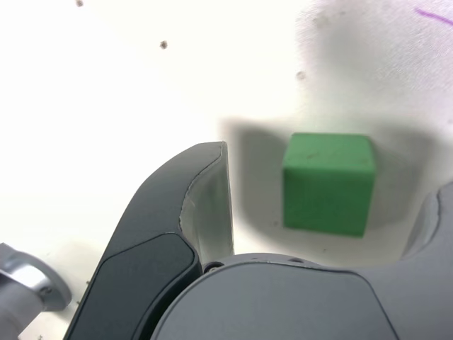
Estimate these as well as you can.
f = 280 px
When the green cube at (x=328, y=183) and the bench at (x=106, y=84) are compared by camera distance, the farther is the bench.
